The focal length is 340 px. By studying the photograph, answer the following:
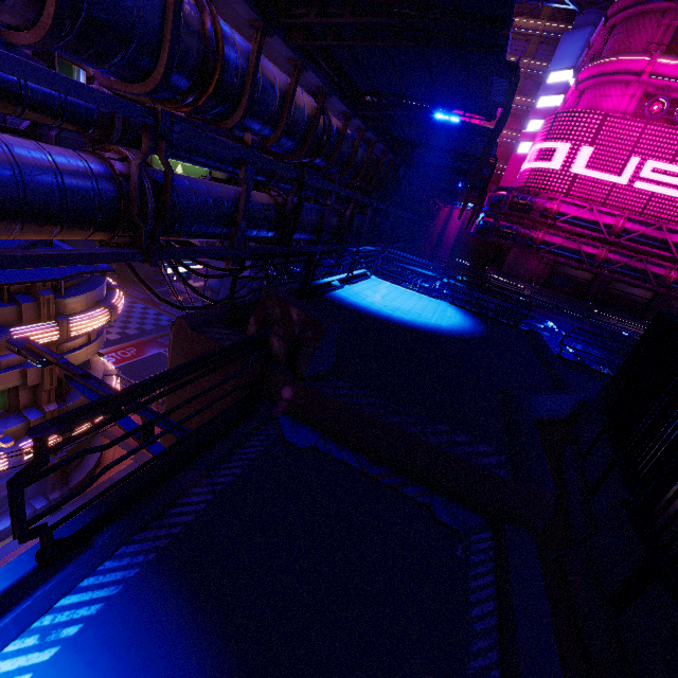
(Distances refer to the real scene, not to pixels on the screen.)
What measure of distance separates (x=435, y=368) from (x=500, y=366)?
229 cm

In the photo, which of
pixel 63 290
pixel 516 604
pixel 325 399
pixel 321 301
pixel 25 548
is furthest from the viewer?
pixel 25 548

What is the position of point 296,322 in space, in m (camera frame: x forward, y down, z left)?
(5.08, -0.25, 0.64)

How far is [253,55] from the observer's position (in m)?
6.61

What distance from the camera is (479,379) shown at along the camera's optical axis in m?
6.90

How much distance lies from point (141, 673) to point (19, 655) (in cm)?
76

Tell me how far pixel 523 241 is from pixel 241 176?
2941 centimetres

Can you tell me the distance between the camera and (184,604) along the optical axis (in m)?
2.64

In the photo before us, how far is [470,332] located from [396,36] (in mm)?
7336

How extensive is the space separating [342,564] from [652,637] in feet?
8.00

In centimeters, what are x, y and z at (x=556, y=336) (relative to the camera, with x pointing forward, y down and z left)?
(2292, -18, -1472)

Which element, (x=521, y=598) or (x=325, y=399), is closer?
(x=521, y=598)

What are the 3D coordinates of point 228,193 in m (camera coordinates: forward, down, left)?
(8.05, -3.46, 2.63)

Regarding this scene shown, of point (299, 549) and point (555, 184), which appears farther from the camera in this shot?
point (555, 184)

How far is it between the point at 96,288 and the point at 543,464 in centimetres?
1596

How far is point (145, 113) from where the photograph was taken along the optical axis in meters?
5.09

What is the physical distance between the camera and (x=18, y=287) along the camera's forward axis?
11.2 meters

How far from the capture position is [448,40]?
6164 millimetres

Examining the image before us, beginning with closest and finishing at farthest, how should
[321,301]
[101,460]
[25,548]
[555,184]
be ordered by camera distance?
[321,301]
[25,548]
[101,460]
[555,184]

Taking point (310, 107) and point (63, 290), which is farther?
point (63, 290)

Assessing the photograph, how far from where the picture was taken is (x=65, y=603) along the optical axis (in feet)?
8.02

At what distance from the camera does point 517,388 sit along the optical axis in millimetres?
7066

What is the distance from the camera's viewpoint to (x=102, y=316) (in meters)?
13.4
